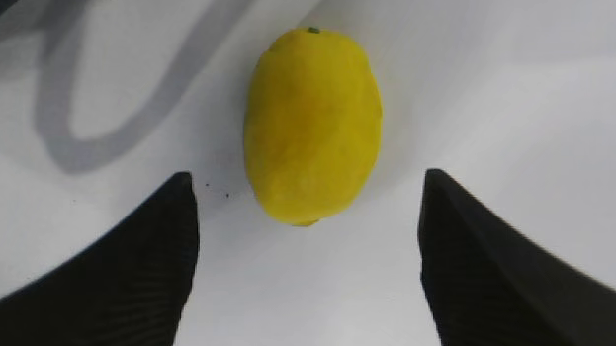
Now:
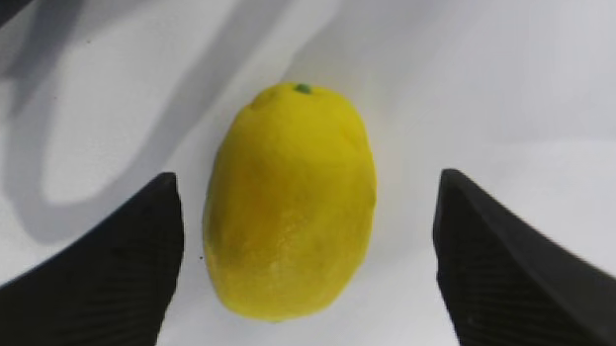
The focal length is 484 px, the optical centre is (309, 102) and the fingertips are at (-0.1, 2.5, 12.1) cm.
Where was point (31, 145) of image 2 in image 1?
[59, 85]
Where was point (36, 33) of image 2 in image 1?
out of view
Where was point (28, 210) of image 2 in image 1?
[57, 144]
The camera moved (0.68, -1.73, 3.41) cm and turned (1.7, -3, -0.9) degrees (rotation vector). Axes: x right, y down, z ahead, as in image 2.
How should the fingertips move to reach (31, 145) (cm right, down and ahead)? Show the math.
In image 1: (59, 85)
Lens distortion: small
Corrected for the turn = (59, 85) rotated by (-1.7, 3, 0.9) degrees = (91, 96)
Parallax in x = 91 - 31 = 60 px
Pixels from centre = 91 - 309 = -218 px
Depth = (focal length · move right - pixels from centre · move ahead) / parallax = (484 · 0.68 - (-218) · 3.41) / 60 = (329.12 - (-743.38)) / 60 = 1072.5 / 60 = 17.9 cm
Right of the camera = (x - centre x) · depth / focal length = (31 - 309) · 17.9 / 484 = -10.3 cm
Down from the camera = (y - centre y) · depth / focal length = (145 - 102) · 17.9 / 484 = 1.6 cm
Offset = (right, down, depth) - fingertips = (-10.3, 1.6, 17.9) - (-0.1, 2.5, 12.1) = (-10.2, -0.9, 5.8) cm
Between the fingers? no
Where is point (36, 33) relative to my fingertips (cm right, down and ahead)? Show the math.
In image 1: out of view, so can't triangulate
Depth by eye ≈ 17.5 cm
Right of the camera = (x - centre x) · depth / focal length = (36 - 309) · 17.5 / 484 = -9.9 cm
Down from the camera = (y - centre y) · depth / focal length = (33 - 102) · 17.5 / 484 = -2.5 cm
Offset = (right, down, depth) - fingertips = (-9.9, -2.5, 17.5) - (-0.1, 2.5, 12.1) = (-9.8, -5.0, 5.4) cm
Between the fingers? no
